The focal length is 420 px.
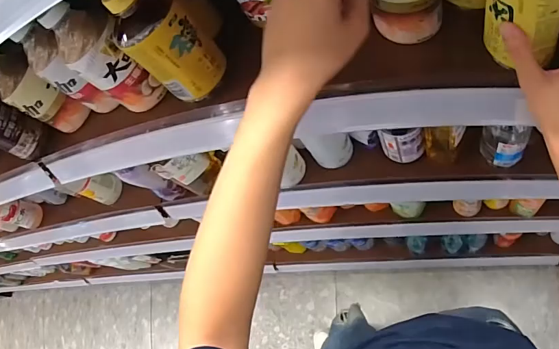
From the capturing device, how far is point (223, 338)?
310 mm

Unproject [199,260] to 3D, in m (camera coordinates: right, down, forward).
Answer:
(-0.063, 0.065, 0.319)

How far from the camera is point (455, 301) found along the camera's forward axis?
52.25 inches

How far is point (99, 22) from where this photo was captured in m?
0.375

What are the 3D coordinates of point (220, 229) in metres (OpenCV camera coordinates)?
(-0.044, 0.040, 0.310)

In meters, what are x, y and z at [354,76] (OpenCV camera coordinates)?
(0.068, -0.097, 0.396)

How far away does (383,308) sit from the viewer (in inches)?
54.03

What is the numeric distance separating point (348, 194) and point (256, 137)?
0.653 metres

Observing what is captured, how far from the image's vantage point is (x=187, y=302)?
0.318 m

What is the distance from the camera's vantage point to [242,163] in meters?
0.307

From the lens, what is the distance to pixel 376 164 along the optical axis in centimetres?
69.3

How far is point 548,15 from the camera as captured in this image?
0.258 meters

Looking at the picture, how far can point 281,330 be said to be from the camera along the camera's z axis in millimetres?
1503
